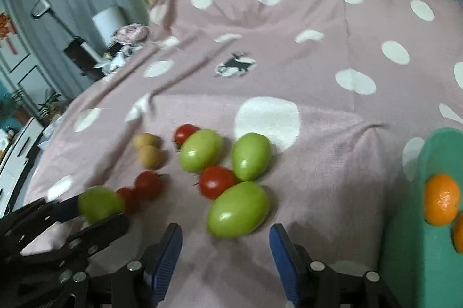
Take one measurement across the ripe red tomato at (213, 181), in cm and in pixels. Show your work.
Actual size ≈ 3.1 cm
Edges: (200, 191), (230, 169)
Apparent size = √((230 - 200)² + (191 - 169)²) = 37 px
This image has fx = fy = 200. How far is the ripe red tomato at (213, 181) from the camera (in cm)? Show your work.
Depth = focal length · actual size / apparent size = 200 · 3.1 / 37 = 16.8 cm
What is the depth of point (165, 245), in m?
0.093
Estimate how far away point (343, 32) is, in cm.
27.9
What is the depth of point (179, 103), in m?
0.230
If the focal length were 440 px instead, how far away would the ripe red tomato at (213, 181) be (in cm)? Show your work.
Depth = focal length · actual size / apparent size = 440 · 3.1 / 37 = 36.9 cm
